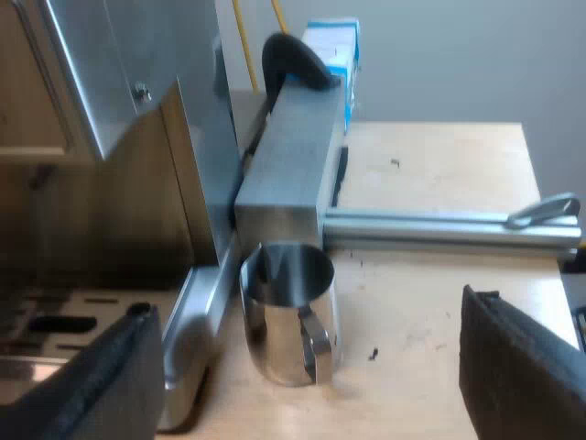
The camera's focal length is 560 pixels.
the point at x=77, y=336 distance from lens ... 0.42 m
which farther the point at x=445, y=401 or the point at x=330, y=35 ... the point at x=330, y=35
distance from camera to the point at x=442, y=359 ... 0.45 m
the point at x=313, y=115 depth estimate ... 0.61 m
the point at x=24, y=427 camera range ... 0.07 m
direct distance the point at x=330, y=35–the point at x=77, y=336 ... 0.53 m
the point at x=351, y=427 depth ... 0.41 m
